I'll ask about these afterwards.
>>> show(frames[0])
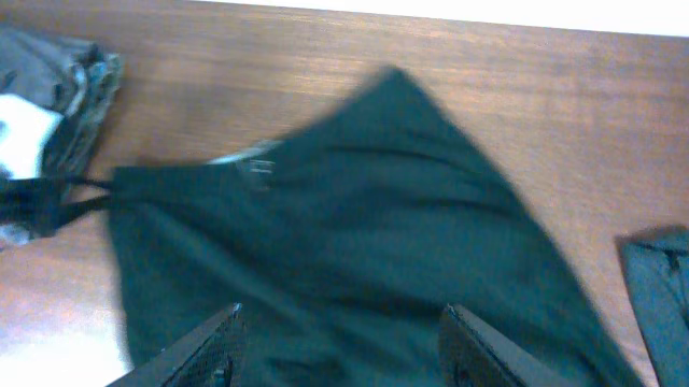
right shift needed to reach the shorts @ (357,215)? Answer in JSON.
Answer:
{"result": true}
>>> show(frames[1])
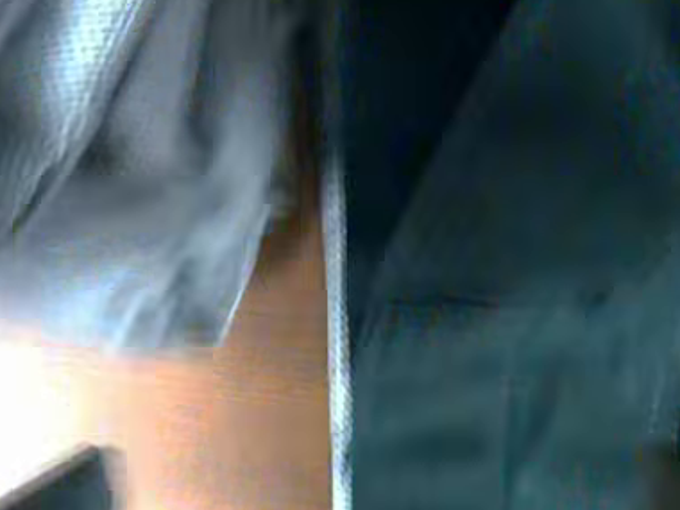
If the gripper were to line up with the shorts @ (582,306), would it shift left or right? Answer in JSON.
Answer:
{"result": "right"}
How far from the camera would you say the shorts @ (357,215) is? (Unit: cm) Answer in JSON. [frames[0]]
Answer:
{"result_cm": 43.2}
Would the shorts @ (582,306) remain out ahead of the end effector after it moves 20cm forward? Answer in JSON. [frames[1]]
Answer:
{"result": false}
